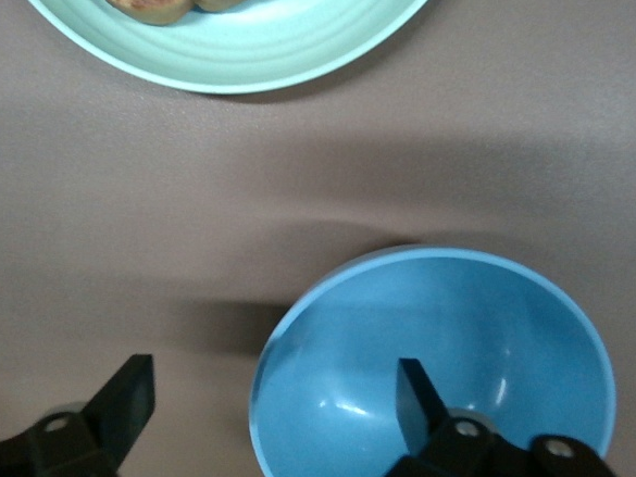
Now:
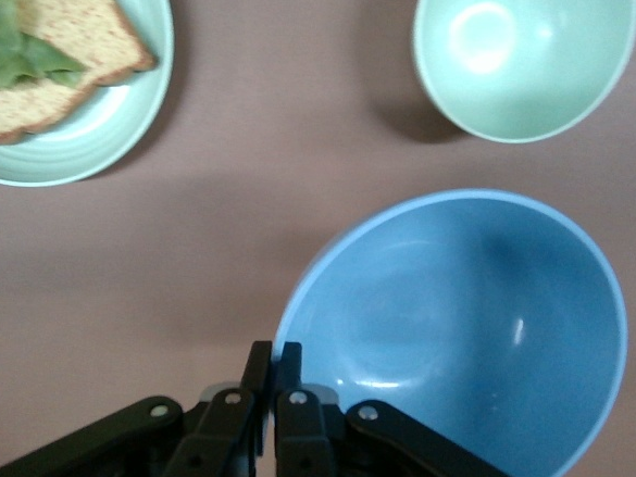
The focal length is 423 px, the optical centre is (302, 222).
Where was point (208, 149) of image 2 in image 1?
[479, 78]
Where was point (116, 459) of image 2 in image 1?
on the gripper
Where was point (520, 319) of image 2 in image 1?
out of view
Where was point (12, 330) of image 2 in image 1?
[99, 330]
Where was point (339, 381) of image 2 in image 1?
out of view
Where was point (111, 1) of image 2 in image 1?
out of view
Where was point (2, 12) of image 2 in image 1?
out of view
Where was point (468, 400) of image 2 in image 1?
out of view
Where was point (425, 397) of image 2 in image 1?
out of view
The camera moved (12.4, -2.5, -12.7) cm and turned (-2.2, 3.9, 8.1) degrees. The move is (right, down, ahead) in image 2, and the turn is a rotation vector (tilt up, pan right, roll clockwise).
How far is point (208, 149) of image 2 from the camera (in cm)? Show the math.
Match in image 1: (479, 78)
Lens distortion: small
Corrected for the turn = (479, 78) rotated by (2.2, -3.9, -8.1) degrees = (426, 42)
Parallax in x = 426 - 208 = 218 px
Pixels from centre = 426 - 302 = 124 px
Depth = (focal length * move right - pixels from centre * move ahead) / parallax = (423 * 12.4 - 124 * (-12.7)) / 218 = (5245.2 - (-1574.8)) / 218 = 6820 / 218 = 31.3 cm
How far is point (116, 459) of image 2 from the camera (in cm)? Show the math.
Match in image 1: it moves with the camera, so can't triangulate
Depth by eye: about 9.7 cm
